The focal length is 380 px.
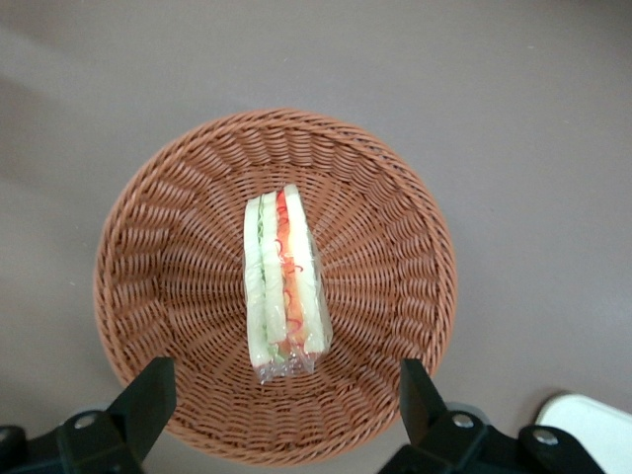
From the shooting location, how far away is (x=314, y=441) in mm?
325

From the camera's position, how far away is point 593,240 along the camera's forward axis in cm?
37.8

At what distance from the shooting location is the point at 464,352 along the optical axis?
14.86 inches

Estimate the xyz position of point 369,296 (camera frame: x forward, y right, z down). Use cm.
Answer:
(35.3, 4.7, 5.0)

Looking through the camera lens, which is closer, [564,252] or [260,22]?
[260,22]

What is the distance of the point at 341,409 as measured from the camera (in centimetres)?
34.0

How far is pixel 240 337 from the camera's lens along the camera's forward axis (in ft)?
1.144

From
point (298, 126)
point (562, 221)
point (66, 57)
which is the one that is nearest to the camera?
point (298, 126)

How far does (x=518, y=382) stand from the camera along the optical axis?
0.383 metres

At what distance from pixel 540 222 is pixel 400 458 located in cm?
35.8

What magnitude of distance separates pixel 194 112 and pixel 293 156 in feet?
0.333

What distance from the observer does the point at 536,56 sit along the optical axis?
14.24 inches

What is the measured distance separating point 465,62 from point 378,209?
0.534ft

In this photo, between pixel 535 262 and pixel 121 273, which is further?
pixel 535 262

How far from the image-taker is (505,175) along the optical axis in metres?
0.368

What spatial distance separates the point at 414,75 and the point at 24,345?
1.438 feet

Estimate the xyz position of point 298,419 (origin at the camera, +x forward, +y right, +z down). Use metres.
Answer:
(0.341, -0.018, 0.158)

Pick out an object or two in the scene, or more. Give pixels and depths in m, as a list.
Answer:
- basket [178, 247]: 0.343 m
- sandwich [284, 286]: 0.252 m
